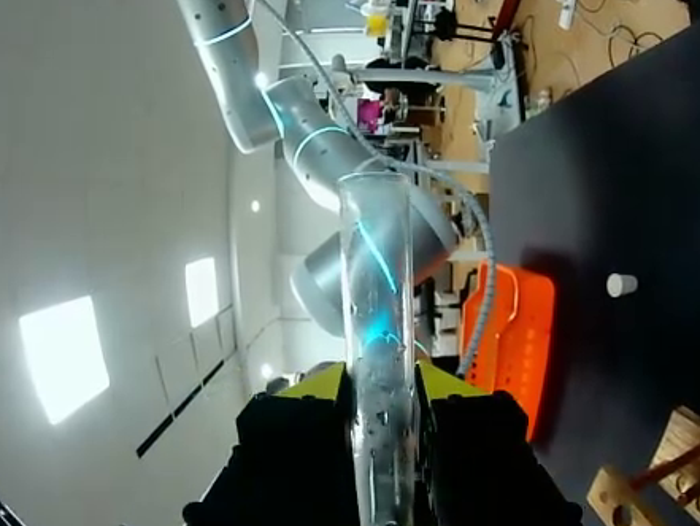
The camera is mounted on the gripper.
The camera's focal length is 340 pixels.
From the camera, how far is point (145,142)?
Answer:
Around 6.8 feet.
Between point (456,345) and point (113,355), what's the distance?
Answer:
Close to 10.8 feet.
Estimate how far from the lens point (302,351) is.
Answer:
18.1 feet from the camera.
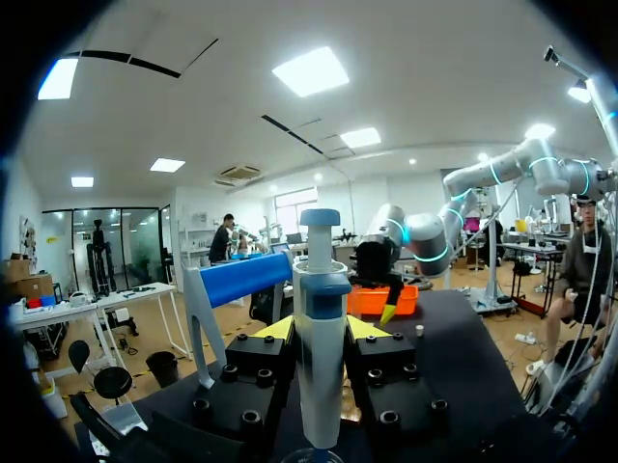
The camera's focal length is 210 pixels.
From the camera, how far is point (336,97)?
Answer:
Around 6.6 feet.
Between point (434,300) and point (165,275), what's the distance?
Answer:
Close to 20.8 feet.
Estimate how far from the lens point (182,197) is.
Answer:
13.6 feet from the camera.
